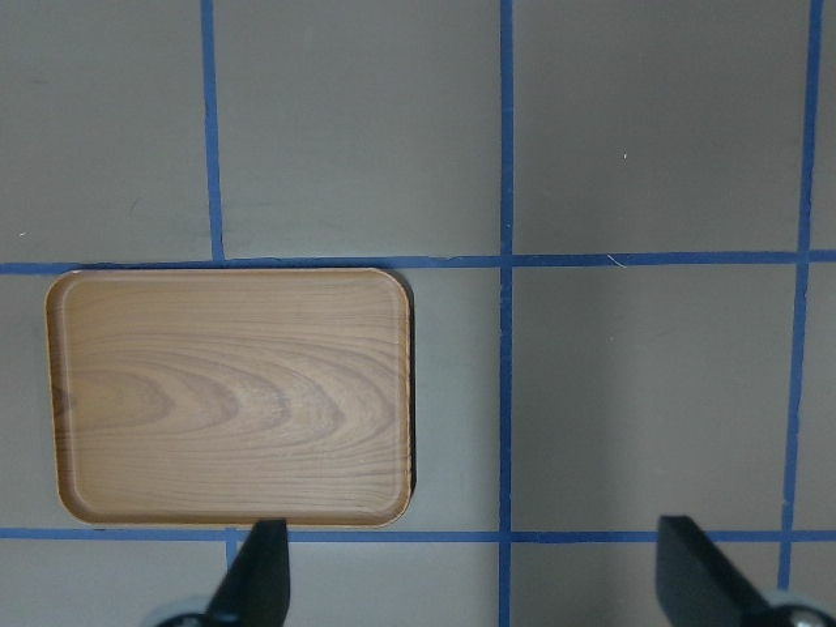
How far in front of the tool tip does the tray @ (225,397) sit along the gripper's pointing direction, ignoring sideways offset?
[a] 27.7 inches [b] 3.8 inches [c] 7.3 inches [d] 14.2 inches
[d]
does the gripper need to shift right to line up with the tray @ (225,397)
[a] No [b] Yes
[a]
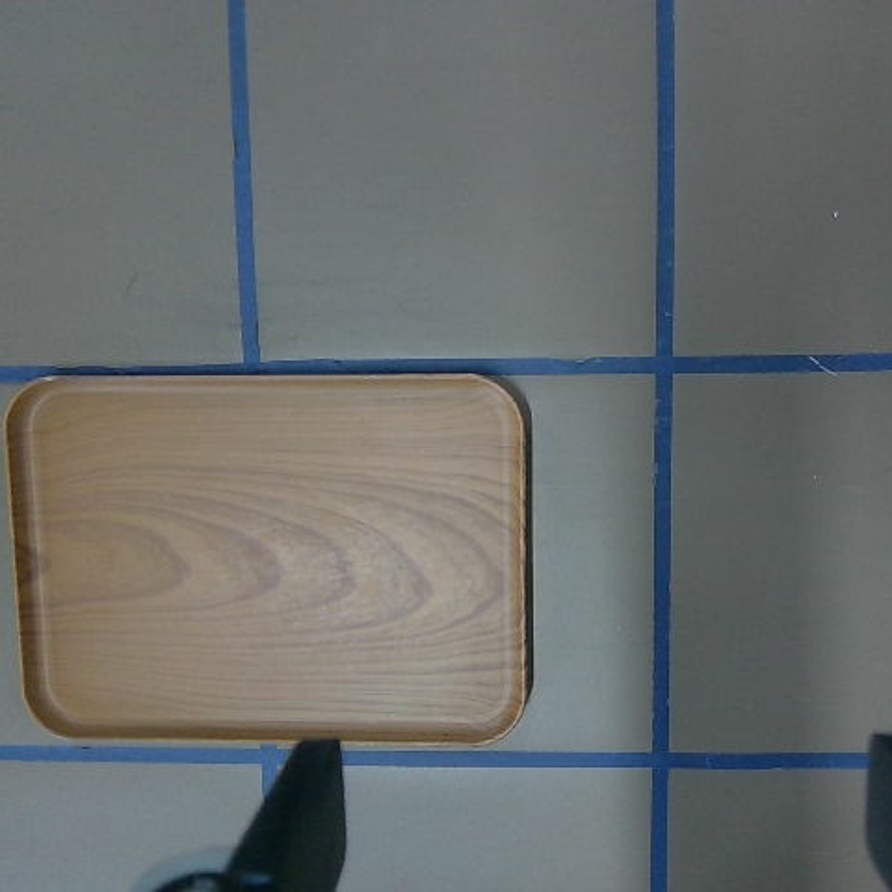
How far in front of the tool tip does the tray @ (274,556) sit along the gripper's pointing direction, ignoring sideways offset?
[a] 22.9 inches [b] 14.1 inches [c] 37.1 inches
[b]
does the gripper need to shift right to line up with the tray @ (274,556)
[a] No [b] Yes
[a]
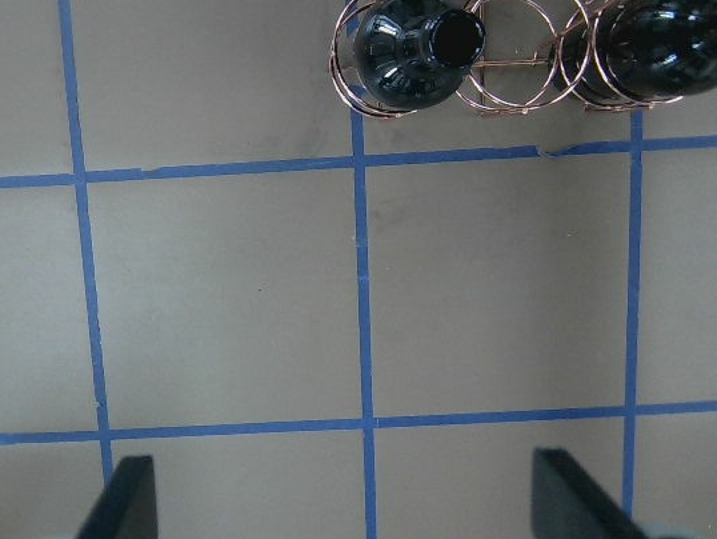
How far in front of the tool tip does the bottle @ (437,50) sit along the gripper's pointing direction, ignoring sideways offset?
[a] 5.2 inches [b] 9.8 inches
[a]
does the gripper need to shift right to line up with the bottle @ (437,50)
[a] Yes [b] No
[a]
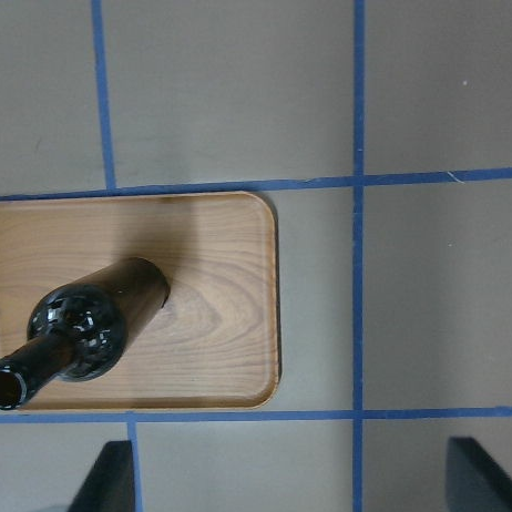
How far in front of the tool tip does the bottle @ (82,326) sit along the gripper's pointing direction, ignoring sideways offset?
[a] 7.6 inches [b] 4.3 inches
[a]
does the gripper need to shift right to line up with the bottle @ (82,326)
[a] Yes [b] No
[b]
